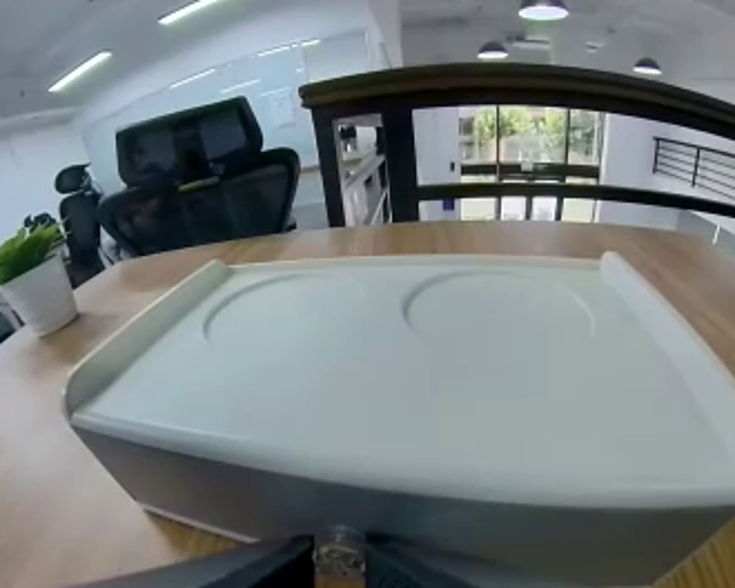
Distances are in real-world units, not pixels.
(1) How much is the distance from pixel <482, 163> to pixel <170, 453>? A rough figure will do.
Solution: About 5.23 m.
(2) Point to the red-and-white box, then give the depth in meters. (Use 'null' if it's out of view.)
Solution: null
(3) Would you say pixel <163, 582> is behind the white rectangular plastic box near <430, 379>, depth-wise, from the camera's view? (Y/N)
(Use 'null' if it's out of view.)
Solution: N.
